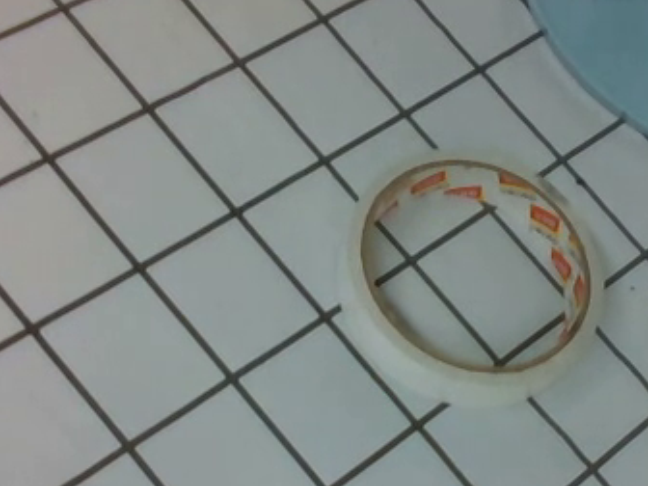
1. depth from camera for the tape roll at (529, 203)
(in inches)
17 in
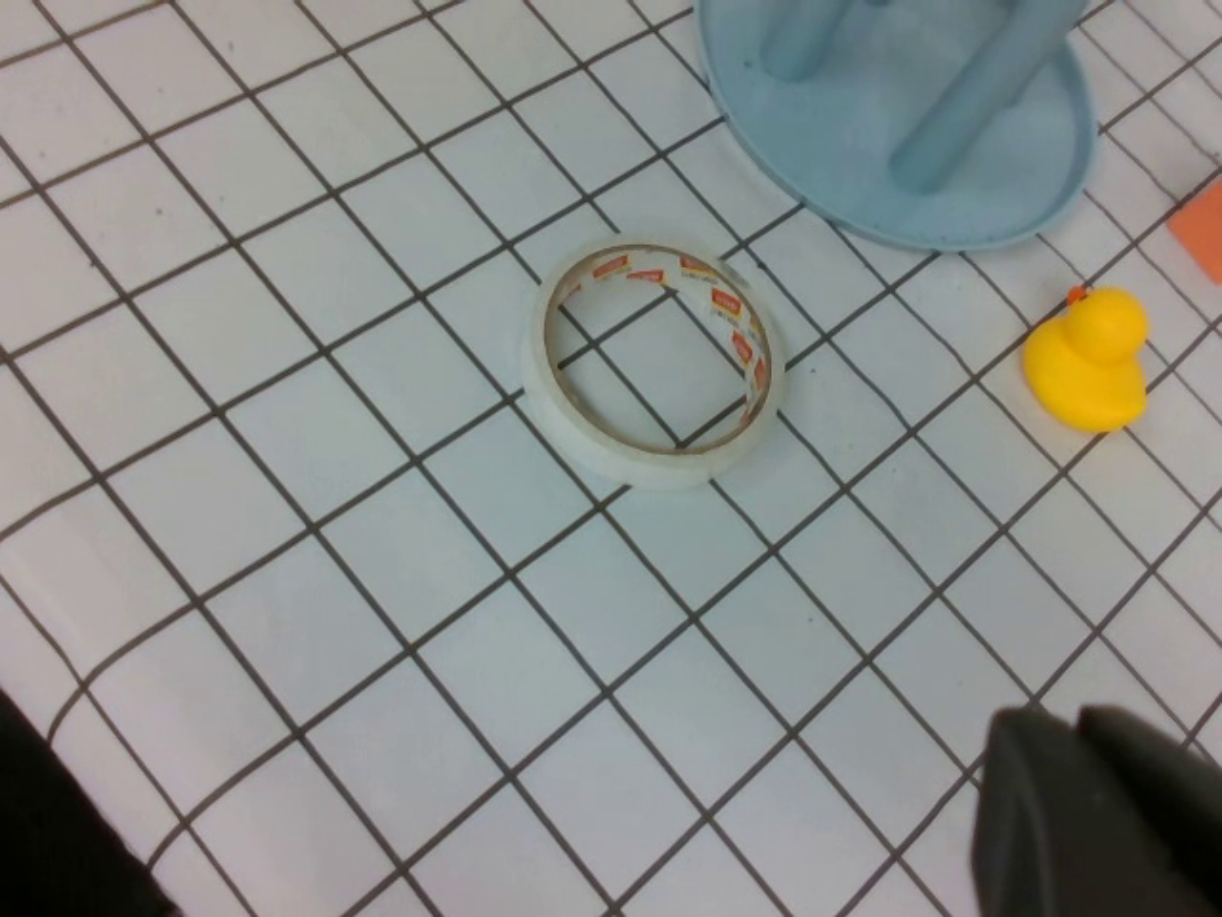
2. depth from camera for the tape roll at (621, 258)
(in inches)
17 in
